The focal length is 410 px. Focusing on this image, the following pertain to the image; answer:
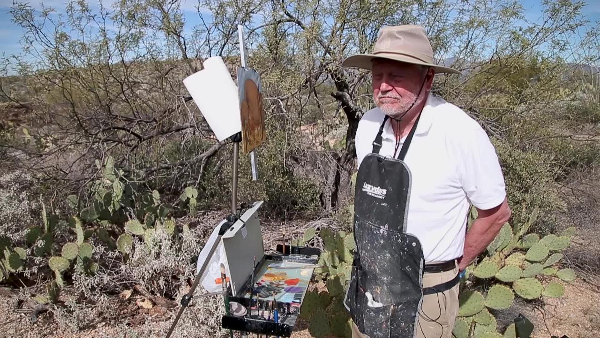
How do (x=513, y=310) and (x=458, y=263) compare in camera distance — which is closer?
(x=458, y=263)

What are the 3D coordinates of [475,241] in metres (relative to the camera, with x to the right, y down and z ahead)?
(0.72, 0.29, 1.69)

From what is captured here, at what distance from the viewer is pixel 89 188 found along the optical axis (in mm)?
4570

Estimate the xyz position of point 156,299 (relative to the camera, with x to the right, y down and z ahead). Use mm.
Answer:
(-1217, 1106, 3486)

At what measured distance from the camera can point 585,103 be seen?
6621mm

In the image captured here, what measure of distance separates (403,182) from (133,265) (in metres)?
2.84

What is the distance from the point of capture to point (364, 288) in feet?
5.82

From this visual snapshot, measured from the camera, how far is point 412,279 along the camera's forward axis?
63.1 inches

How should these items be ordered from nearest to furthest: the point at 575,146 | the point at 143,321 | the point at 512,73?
the point at 143,321, the point at 512,73, the point at 575,146

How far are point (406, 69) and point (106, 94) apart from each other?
4640 mm

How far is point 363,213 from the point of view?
1.71 meters

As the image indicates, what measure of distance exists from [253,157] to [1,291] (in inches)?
122

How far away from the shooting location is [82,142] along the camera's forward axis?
490cm

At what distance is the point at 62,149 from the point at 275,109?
2.62m

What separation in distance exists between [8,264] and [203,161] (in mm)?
2248

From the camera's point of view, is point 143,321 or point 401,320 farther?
point 143,321

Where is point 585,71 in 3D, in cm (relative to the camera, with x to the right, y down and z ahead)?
(366, -125, 527)

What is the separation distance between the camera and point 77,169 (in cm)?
502

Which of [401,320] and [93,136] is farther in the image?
[93,136]

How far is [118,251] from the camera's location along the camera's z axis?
3.76 metres

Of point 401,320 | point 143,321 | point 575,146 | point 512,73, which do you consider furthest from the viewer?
point 575,146

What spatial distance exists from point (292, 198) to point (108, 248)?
6.74 ft

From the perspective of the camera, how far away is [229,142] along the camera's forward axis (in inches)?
189
